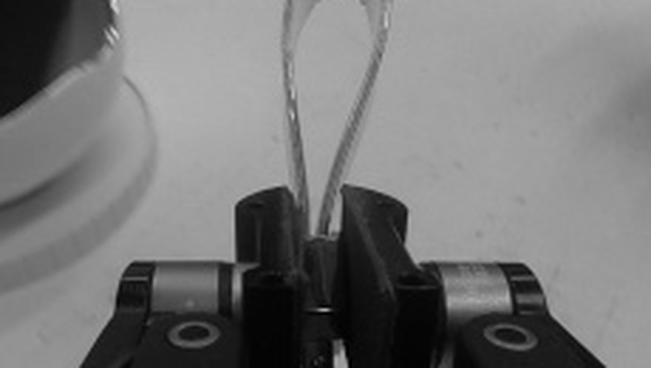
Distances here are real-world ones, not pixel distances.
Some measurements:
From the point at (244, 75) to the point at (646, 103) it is 0.220 metres.
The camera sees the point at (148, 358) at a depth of 0.066 metres.
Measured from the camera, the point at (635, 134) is 0.335 metres away.
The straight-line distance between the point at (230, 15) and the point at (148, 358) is 0.356 metres.
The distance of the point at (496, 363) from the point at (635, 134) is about 0.303 metres.
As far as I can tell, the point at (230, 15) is 0.396 metres from the camera.
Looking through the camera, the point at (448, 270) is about 0.089 metres away.
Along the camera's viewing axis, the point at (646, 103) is 0.358 metres out.
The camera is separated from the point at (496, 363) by 0.070 metres.
